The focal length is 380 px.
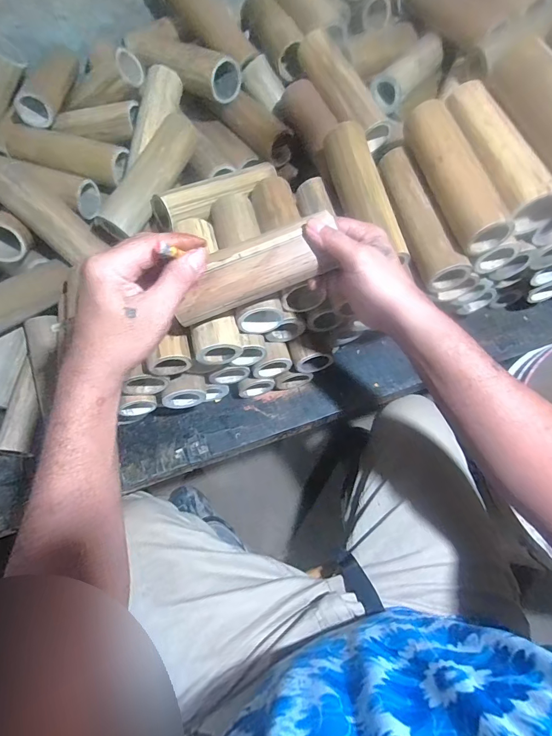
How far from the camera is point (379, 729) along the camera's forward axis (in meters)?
0.226

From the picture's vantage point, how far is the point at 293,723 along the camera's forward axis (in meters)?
0.245

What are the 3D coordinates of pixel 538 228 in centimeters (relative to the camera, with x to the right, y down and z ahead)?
(28.8, -15.3, 41.3)

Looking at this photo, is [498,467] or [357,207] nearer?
[498,467]

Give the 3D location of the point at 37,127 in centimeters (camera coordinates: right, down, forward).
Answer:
(-36.6, -36.9, 58.5)

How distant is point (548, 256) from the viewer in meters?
0.473

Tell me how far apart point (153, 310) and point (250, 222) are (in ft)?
0.825

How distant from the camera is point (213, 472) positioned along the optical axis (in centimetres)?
101.7

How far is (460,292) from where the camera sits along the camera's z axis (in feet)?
1.552

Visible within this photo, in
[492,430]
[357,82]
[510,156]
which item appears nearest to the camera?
[492,430]

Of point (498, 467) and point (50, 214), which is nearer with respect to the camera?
point (498, 467)

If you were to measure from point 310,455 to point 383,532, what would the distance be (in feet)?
1.753

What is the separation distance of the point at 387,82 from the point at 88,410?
549 mm

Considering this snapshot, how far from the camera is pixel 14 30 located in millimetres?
613

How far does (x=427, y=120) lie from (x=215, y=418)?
0.457m

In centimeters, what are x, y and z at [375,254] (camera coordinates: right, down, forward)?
(8.7, -9.9, 33.4)

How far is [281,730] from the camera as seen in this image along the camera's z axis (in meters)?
0.239

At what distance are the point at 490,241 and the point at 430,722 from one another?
1.298 ft

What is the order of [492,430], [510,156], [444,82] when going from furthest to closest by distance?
[444,82], [510,156], [492,430]

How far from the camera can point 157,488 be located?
0.955 m

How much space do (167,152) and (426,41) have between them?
396mm

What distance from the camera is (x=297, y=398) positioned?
57.4 centimetres

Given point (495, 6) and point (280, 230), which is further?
point (495, 6)
